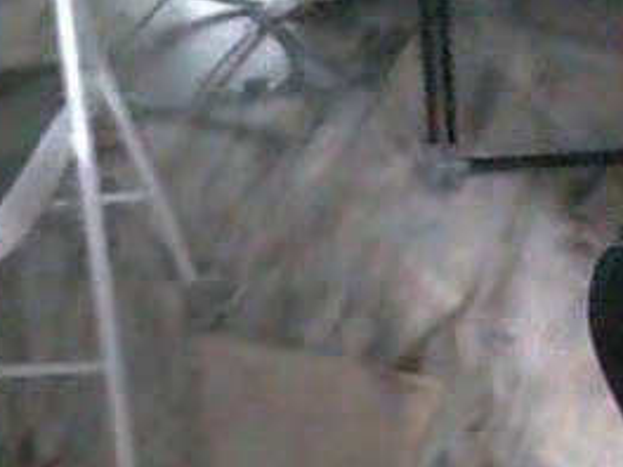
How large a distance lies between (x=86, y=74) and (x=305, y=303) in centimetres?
41.9

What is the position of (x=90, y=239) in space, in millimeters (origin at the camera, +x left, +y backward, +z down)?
(224, -958, 6)

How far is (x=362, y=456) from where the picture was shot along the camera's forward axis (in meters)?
1.05

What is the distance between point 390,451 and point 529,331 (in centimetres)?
23.5

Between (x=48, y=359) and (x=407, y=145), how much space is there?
0.63 m

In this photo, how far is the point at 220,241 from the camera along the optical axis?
138.2cm

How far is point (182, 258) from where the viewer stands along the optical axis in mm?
1283

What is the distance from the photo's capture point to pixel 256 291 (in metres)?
1.29

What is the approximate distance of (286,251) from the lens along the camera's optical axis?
134.4 centimetres

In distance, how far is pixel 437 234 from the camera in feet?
4.34

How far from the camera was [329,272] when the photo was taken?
129.5cm

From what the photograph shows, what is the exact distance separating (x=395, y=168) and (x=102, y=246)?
60.9 cm

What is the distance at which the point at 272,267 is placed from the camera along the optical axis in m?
1.32

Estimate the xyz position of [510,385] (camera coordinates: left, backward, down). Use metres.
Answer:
(-0.220, -1.095, 0.169)

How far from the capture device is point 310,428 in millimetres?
1091

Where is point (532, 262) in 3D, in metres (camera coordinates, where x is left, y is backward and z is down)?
(-0.278, -1.247, 0.037)
